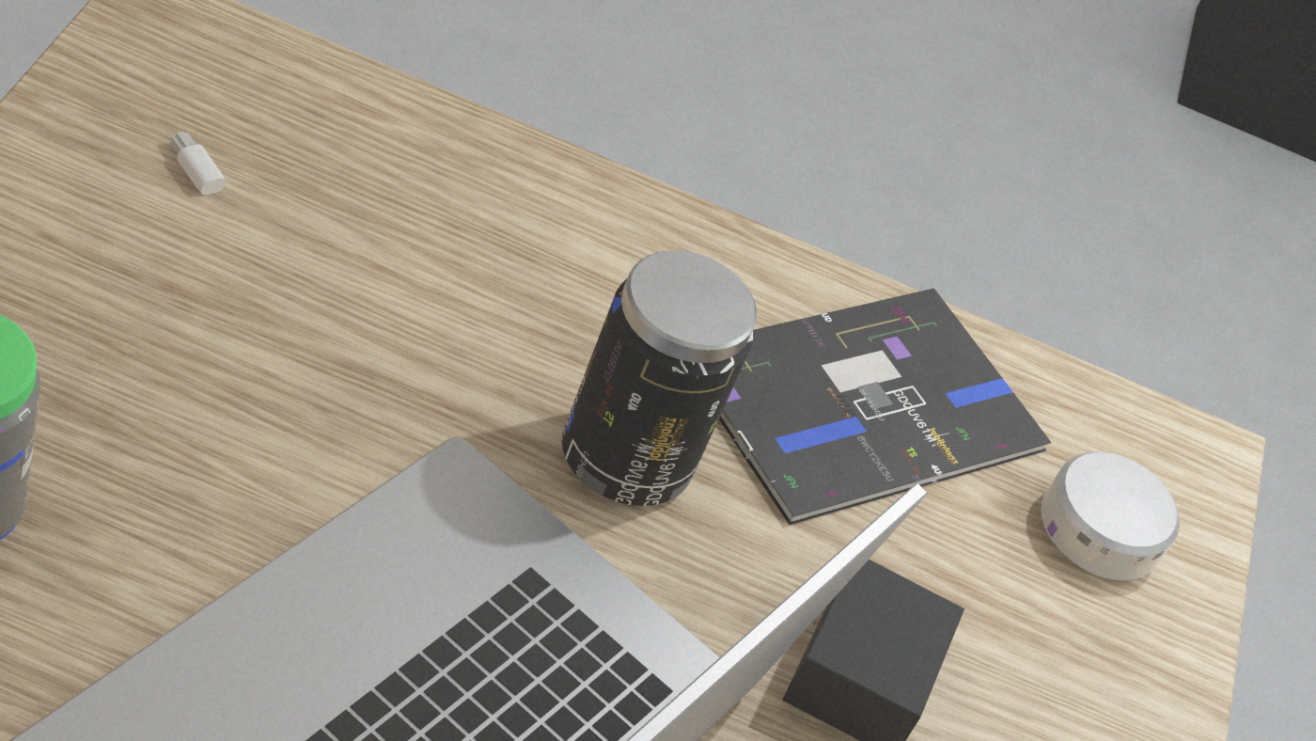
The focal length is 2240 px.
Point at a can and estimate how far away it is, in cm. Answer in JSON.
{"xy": [1109, 515], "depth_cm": 142.5}
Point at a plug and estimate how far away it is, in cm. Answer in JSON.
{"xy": [197, 164], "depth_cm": 144.0}
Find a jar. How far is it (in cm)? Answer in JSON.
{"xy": [659, 377], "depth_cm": 127.8}
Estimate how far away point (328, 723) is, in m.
1.19
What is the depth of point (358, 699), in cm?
120.3
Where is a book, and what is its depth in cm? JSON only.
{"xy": [871, 406], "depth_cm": 147.0}
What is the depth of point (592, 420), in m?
1.33
